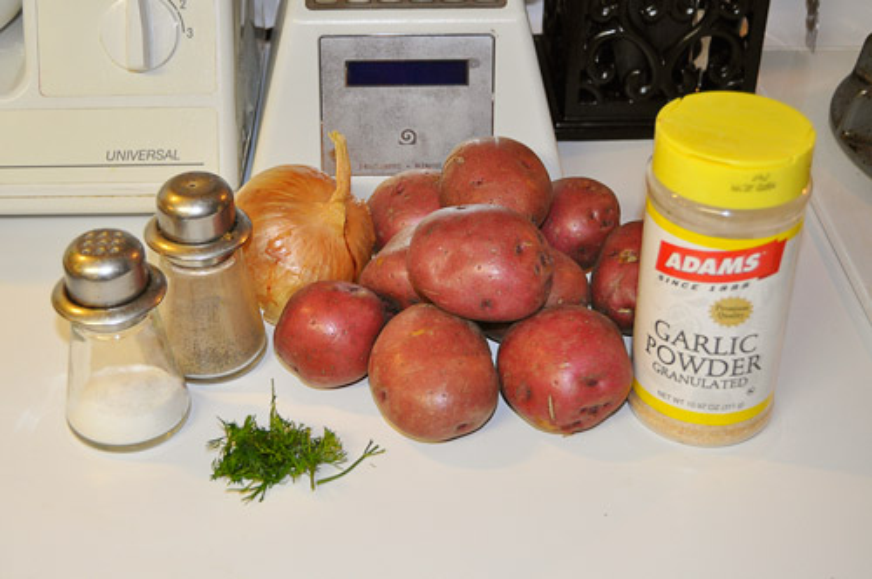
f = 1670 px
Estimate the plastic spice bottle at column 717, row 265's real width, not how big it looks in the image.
70mm
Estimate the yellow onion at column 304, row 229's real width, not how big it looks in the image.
78mm
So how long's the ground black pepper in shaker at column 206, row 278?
107mm
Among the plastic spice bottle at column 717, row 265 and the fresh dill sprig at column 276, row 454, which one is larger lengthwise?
the plastic spice bottle
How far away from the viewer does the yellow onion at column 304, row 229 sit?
895mm
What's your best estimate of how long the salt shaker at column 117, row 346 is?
111mm
